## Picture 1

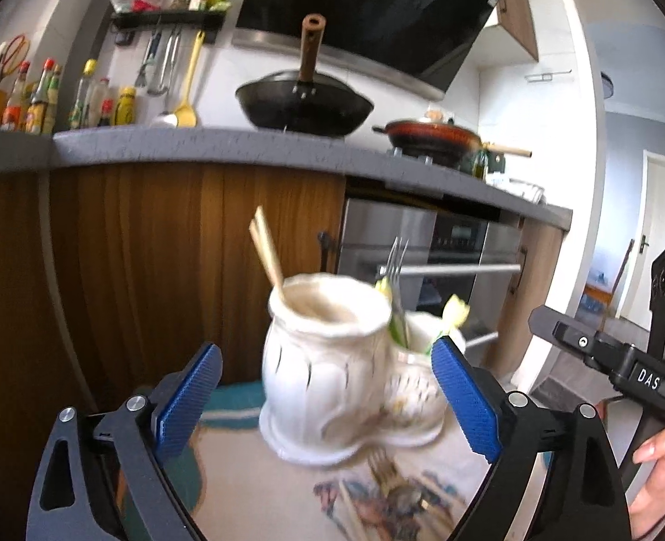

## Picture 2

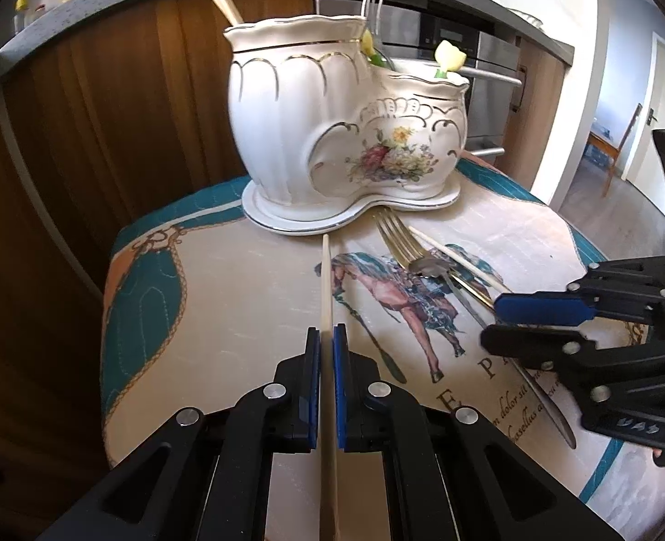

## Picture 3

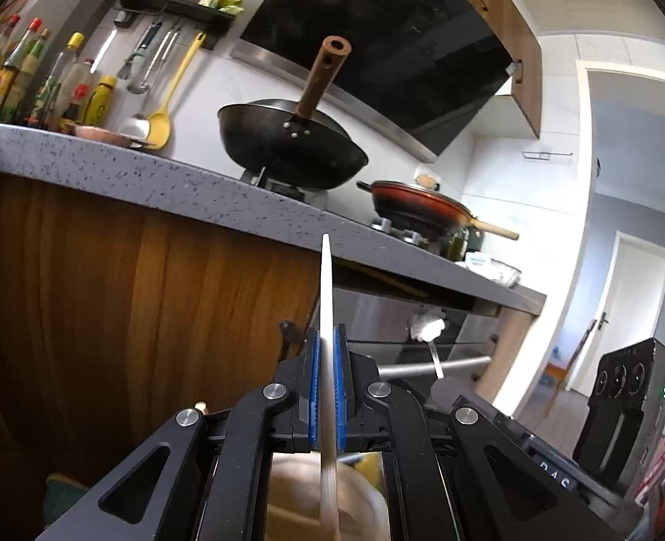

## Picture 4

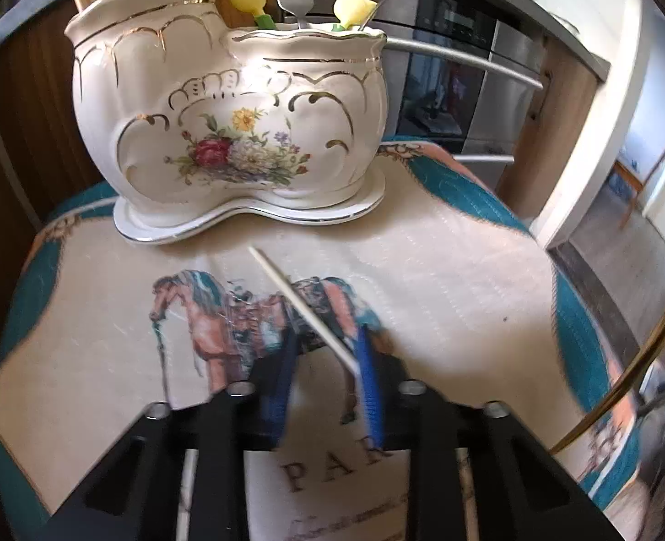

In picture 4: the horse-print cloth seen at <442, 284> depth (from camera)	0.153 meters
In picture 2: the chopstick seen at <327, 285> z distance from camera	0.159 meters
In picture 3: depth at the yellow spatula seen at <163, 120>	0.585 meters
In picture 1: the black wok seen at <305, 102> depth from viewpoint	0.512 meters
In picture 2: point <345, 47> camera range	0.112 meters
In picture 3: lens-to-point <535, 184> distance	0.980 meters
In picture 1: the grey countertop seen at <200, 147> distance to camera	0.292 meters
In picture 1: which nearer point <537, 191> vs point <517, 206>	point <517, 206>
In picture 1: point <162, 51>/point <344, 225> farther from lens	point <162, 51>
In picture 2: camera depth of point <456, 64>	0.163 meters
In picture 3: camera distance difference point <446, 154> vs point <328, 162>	0.665 meters
